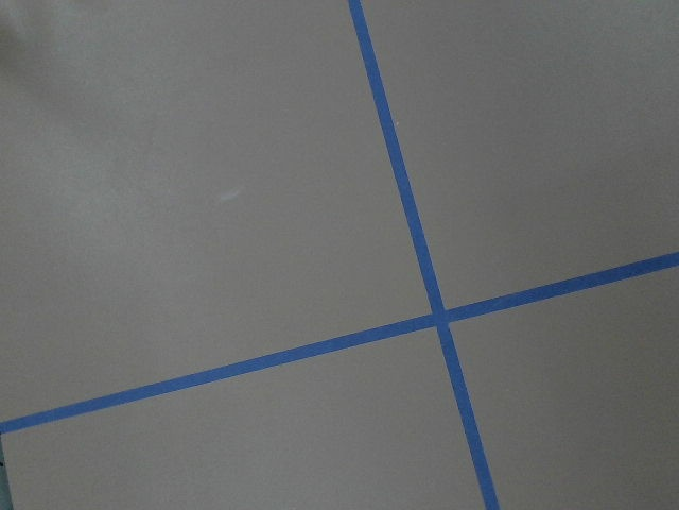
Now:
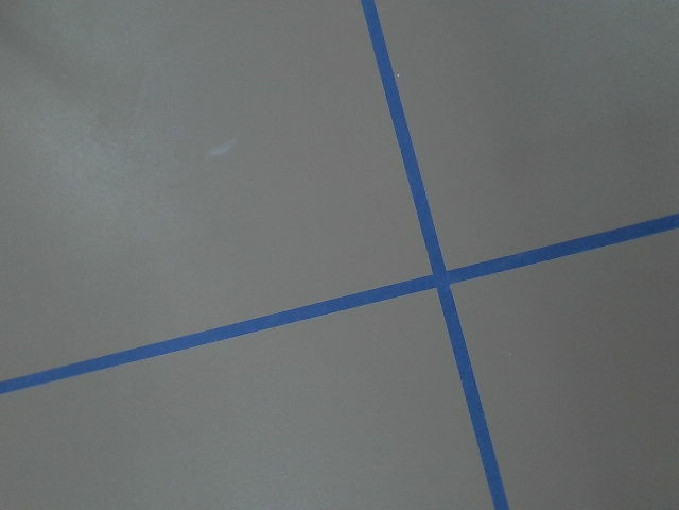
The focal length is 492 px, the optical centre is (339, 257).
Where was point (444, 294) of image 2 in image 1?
[443, 333]
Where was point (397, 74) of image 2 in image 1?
[396, 123]
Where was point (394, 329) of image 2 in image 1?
[396, 366]
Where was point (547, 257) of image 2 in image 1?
[542, 297]
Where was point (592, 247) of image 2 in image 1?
[584, 287]
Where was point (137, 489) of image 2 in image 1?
out of view
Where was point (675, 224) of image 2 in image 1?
[663, 265]
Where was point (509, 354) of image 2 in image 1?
[506, 390]
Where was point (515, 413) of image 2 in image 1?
[512, 447]
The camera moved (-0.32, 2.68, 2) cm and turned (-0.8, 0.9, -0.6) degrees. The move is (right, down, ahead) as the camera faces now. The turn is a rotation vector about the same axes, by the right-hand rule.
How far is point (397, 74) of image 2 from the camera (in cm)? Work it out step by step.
Same point in image 1: (396, 123)
Lens distortion: small
Corrected for the turn = (396, 123) rotated by (0.8, -0.9, 0.6) degrees = (390, 116)
Shift in y = 116 − 74 = 42 px
Pixels from centre = 116 − 257 = -141 px
Depth = (focal length × move down − pixels from centre × move ahead) / shift = (492 × 2.68 − (-141) × 2) / 42 = (1318.56 − (-282)) / 42 = 1600.56 / 42 = 38.1 cm
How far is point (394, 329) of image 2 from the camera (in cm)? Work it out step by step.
Same point in image 1: (396, 366)
Lens distortion: small
Corrected for the turn = (396, 366) rotated by (0.8, -0.9, 0.6) degrees = (387, 359)
Shift in y = 359 − 329 = 30 px
Pixels from centre = 359 − 257 = 102 px
Depth = (focal length × move down − pixels from centre × move ahead) / shift = (492 × 2.68 − 102 × 2) / 30 = (1318.56 − 204) / 30 = 1114.56 / 30 = 37.2 cm
